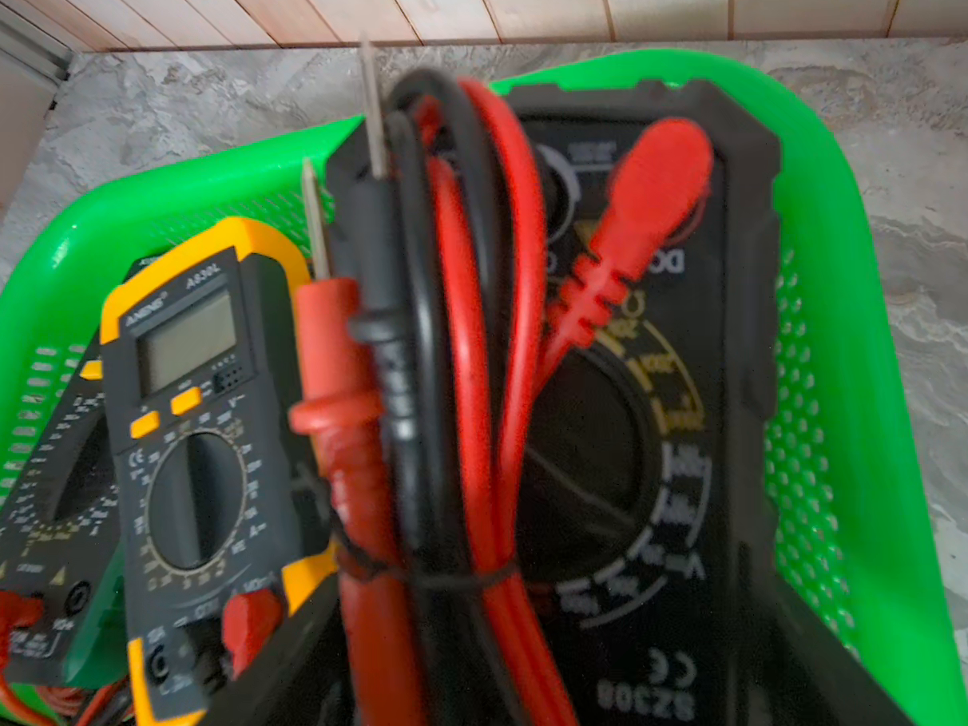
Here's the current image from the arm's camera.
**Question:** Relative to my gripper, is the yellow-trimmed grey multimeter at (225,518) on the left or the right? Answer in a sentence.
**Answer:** That's left.

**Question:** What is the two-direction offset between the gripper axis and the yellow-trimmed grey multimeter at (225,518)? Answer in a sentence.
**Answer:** You'd move 9.5 cm to the left and 3.4 cm down.

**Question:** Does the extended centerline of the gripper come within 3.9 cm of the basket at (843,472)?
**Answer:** No

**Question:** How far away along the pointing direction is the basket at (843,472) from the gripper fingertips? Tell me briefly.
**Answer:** Close to 4.5 cm.

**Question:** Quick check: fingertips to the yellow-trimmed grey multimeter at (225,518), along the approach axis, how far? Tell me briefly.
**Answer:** Approx. 4.8 cm.

